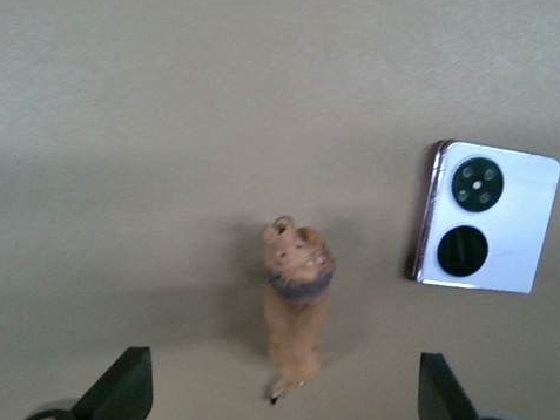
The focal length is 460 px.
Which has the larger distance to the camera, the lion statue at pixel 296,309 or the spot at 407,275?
spot at 407,275
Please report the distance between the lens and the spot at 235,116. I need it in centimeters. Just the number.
25.0
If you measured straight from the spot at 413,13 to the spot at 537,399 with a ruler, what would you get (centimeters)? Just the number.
26.1
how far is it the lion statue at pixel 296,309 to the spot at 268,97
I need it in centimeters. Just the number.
11.4
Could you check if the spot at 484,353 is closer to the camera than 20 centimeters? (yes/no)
no
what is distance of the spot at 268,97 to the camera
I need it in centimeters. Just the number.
24.9
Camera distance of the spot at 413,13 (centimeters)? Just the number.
24.3
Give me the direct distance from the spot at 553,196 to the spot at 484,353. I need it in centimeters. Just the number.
11.0
